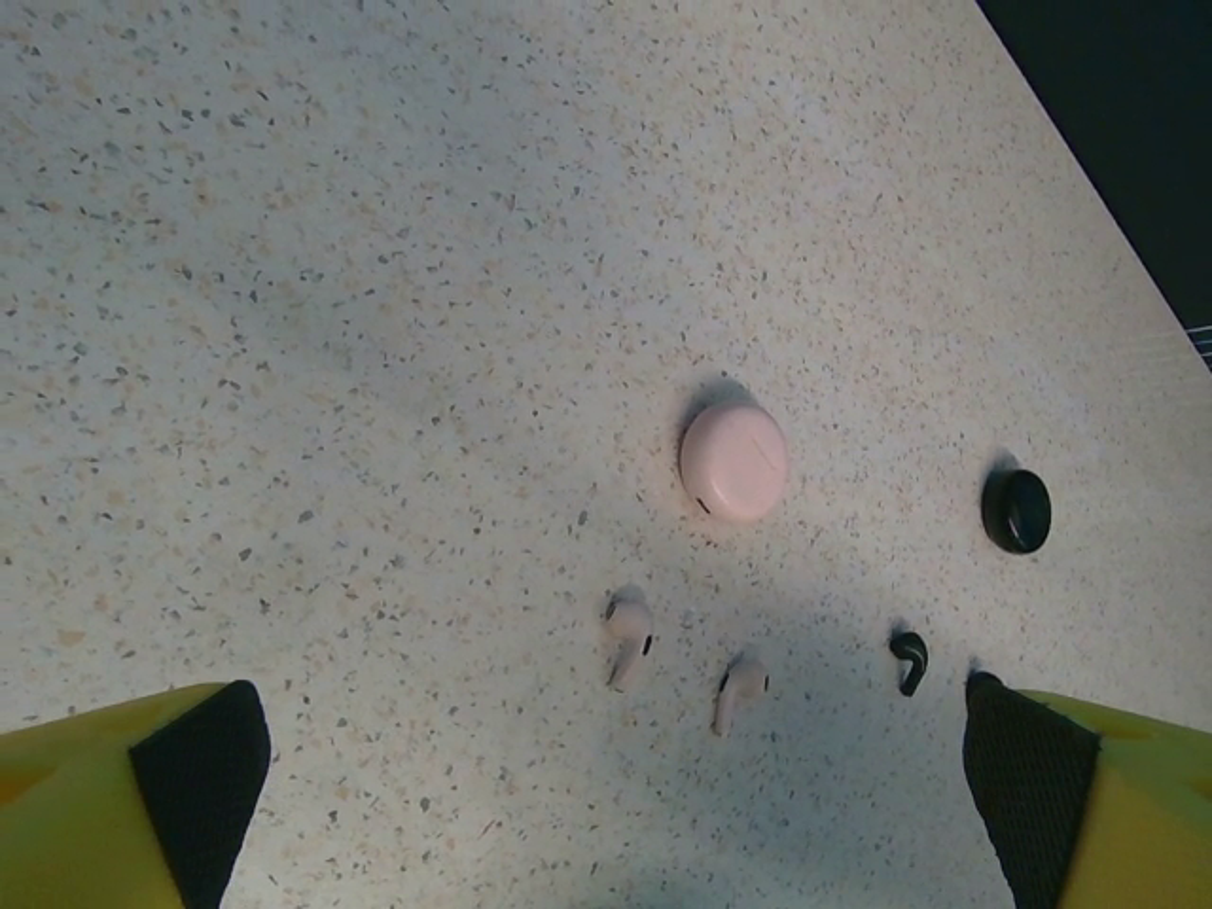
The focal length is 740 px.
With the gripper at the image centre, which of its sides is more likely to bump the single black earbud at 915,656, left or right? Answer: right
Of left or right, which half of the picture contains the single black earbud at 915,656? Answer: right
